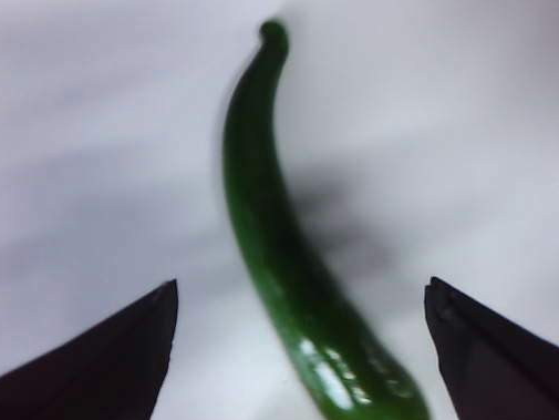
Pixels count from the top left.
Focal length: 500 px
| line length the glossy curved cucumber at (294, 272) to the point at (103, 131) (m) | 0.089 |
| the point at (10, 57) to the point at (537, 13) straight line (m) | 0.213 |
| nearest to cam (the point at (537, 13)|the glossy curved cucumber at (294, 272)) | glossy curved cucumber at (294, 272) |
| depth of the point at (103, 131) (m) | 0.189 |
| the point at (73, 267) depth (from camera) (m) | 0.184 |
| distance camera to the point at (179, 221) (m) | 0.190 |
| 3D distance between the point at (366, 396) and the point at (73, 267) (m) | 0.110 |
| the point at (287, 285) distance from lens (m) | 0.164 |
